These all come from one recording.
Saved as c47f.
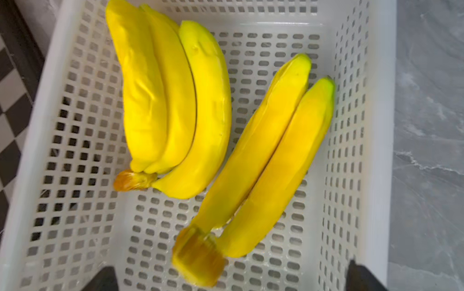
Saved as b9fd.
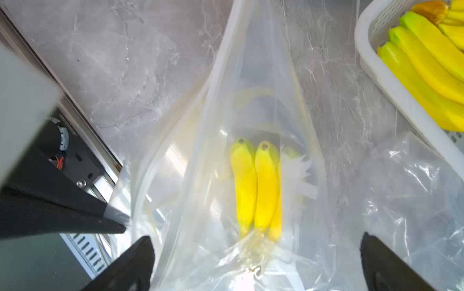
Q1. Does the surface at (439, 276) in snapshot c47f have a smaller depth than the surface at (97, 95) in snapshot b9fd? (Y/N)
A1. Y

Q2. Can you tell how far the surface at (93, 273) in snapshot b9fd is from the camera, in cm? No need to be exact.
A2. About 42 cm

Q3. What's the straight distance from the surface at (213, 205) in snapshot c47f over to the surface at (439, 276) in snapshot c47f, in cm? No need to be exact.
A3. About 19 cm

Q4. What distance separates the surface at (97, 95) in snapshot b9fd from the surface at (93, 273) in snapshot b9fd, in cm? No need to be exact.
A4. About 28 cm

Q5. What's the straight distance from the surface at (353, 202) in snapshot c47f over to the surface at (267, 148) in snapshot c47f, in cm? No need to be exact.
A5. About 8 cm

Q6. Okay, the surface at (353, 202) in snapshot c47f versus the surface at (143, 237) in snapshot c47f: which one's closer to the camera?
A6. The surface at (353, 202) in snapshot c47f

